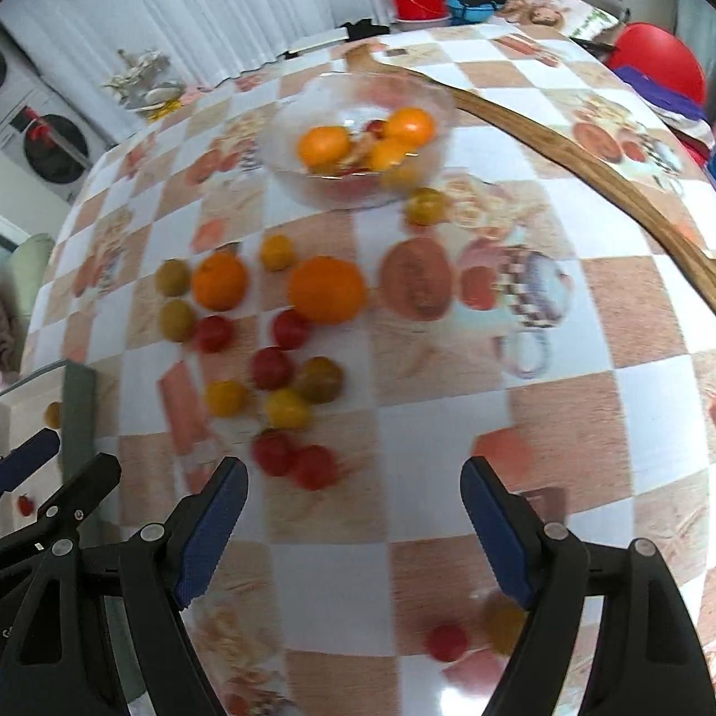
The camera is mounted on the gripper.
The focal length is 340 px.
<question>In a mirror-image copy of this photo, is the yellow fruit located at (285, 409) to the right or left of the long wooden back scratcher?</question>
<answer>right</answer>
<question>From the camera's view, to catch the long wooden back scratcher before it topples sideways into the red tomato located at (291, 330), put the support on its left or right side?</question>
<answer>left</answer>
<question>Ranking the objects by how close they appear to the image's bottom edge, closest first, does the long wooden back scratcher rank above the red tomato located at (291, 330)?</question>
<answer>no</answer>
